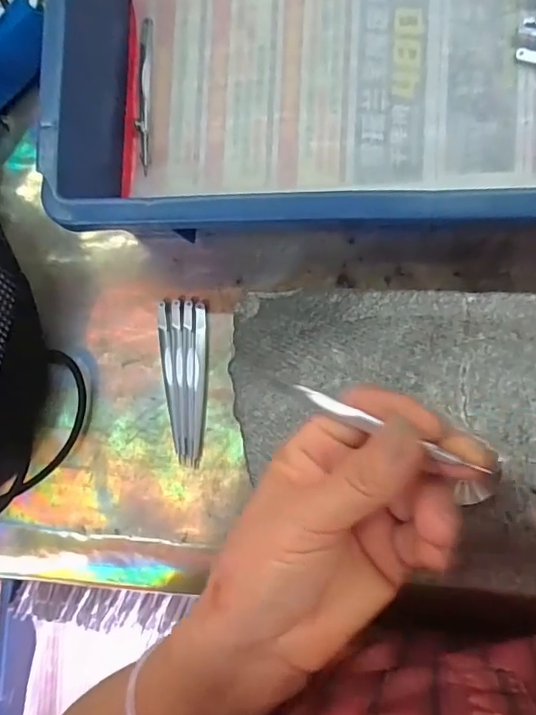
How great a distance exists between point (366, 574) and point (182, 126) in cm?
30.3

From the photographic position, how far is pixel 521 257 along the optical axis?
310 millimetres

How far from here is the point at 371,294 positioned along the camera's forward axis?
0.891ft

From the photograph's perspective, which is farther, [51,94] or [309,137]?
[309,137]

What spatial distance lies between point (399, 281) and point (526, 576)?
0.592 ft

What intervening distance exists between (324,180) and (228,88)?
9.3 cm

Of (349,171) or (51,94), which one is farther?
(349,171)

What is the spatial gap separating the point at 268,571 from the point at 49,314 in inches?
10.64

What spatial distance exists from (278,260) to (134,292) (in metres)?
0.103

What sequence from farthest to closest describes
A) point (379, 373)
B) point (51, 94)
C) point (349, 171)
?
point (349, 171)
point (51, 94)
point (379, 373)

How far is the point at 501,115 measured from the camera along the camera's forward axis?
31.3cm

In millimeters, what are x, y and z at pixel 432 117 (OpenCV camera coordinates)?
(103, -148, 323)

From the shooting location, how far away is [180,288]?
35.4 cm

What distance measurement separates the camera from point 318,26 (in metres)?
0.343

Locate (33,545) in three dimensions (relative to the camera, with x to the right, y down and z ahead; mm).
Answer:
(-170, 137, 372)

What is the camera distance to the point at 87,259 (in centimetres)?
37.3

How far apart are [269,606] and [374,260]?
0.723 feet

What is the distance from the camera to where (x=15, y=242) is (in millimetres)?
386

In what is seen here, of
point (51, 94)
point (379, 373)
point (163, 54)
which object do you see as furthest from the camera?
point (163, 54)

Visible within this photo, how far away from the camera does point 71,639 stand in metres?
0.662

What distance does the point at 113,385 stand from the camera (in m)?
0.358

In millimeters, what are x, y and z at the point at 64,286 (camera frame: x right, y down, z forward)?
(-146, -50, 376)

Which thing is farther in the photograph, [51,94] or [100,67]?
[100,67]
